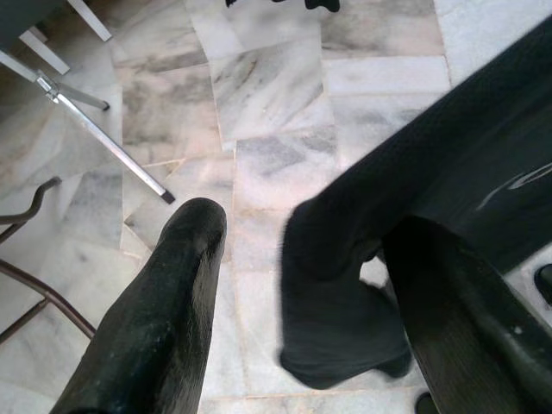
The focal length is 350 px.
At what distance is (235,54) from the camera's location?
1.083 metres

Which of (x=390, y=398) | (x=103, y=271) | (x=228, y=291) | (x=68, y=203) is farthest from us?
(x=68, y=203)

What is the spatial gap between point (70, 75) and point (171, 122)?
0.537 metres

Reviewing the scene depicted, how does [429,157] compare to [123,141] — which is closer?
[429,157]

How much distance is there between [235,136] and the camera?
0.967 meters

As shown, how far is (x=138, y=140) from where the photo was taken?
1.057m

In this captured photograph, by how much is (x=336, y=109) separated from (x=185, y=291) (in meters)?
0.910

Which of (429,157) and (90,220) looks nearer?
(429,157)

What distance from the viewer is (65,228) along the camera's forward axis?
3.288ft

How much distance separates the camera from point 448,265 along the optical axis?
69 mm

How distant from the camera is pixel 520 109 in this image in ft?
0.239

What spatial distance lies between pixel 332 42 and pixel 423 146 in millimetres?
1035

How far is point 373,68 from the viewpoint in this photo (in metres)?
0.930

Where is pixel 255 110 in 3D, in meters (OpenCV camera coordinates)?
(-0.065, -0.270, 0.981)

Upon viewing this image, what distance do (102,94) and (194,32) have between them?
1.238 feet

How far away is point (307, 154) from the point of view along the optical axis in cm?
88.8

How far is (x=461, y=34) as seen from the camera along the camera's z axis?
0.906 meters

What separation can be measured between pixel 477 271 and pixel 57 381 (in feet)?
3.430

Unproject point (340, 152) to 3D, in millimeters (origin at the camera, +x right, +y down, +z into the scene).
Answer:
(152, -135, 866)

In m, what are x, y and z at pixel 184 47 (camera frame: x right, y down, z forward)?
(-0.316, -0.533, 1.159)

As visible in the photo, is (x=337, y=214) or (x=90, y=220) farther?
(x=90, y=220)

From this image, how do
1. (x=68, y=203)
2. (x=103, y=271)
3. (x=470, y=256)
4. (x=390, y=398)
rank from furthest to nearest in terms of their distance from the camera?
(x=68, y=203)
(x=103, y=271)
(x=390, y=398)
(x=470, y=256)

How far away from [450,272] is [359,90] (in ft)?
3.035
